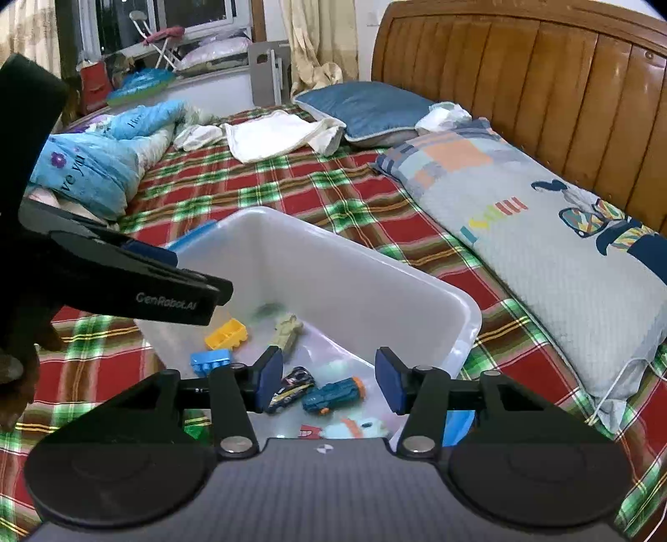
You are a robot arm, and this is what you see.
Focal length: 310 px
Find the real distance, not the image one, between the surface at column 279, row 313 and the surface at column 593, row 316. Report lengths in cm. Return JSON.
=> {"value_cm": 42.0}
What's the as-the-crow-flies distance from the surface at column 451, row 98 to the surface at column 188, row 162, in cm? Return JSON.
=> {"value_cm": 89.5}
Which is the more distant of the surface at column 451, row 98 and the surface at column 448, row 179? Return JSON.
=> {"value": "surface at column 451, row 98"}
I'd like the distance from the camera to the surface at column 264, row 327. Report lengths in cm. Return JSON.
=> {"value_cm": 39.0}
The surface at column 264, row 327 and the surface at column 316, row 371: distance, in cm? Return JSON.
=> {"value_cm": 9.4}
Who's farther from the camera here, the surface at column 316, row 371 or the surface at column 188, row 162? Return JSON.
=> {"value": "surface at column 188, row 162"}
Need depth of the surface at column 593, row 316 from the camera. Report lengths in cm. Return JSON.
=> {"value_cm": 28.9}
